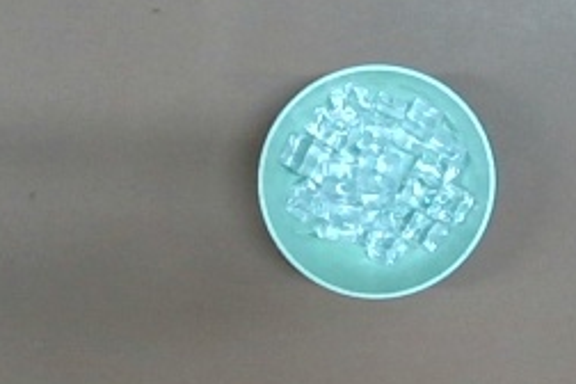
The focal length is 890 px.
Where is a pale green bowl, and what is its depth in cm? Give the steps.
Pixel: (337, 268)
Edge pixels: (259, 181), (494, 181)
Span in pixels = 494 - 259 = 235 px
True span ≈ 13.5 cm
Depth = focal length * true span / span in pixels = 890 * 13.5 / 235 = 51.1 cm
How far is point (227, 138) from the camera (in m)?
0.55
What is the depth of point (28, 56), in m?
0.54
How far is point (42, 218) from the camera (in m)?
0.56
